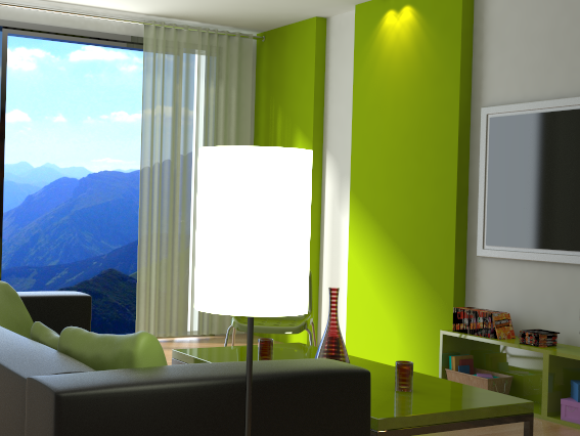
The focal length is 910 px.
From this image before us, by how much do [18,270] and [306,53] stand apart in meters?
7.16

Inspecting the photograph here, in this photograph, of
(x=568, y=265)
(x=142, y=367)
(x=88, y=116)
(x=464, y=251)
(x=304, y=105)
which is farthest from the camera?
(x=88, y=116)

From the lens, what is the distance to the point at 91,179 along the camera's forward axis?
1311cm

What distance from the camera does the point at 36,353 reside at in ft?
9.05

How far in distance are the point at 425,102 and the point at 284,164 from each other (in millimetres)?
4192

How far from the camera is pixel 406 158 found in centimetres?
631

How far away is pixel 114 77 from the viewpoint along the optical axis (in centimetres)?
1315

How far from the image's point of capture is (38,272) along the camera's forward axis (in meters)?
12.9

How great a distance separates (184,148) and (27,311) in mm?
3250

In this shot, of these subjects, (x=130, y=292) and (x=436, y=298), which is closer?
(x=436, y=298)

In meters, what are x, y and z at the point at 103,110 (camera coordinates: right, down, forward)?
(-2.73, -1.59, 13.13)

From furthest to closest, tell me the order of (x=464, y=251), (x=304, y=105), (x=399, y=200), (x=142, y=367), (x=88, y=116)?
(x=88, y=116), (x=304, y=105), (x=399, y=200), (x=464, y=251), (x=142, y=367)

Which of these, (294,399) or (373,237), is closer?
(294,399)

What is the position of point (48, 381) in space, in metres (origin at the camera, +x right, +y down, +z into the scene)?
(-0.64, 0.43, 2.35)

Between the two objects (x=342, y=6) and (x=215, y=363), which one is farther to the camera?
(x=342, y=6)

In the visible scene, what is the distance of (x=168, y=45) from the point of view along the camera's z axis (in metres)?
7.37

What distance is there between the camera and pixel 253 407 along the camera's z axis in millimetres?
2547

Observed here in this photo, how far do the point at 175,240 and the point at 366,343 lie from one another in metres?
1.84

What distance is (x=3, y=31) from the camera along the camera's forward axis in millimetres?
6745

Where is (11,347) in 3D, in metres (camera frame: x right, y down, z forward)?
(-0.90, 0.42, 2.87)

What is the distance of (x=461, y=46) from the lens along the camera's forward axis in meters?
5.91

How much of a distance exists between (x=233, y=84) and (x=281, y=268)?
5723 mm

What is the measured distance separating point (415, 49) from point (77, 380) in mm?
4423
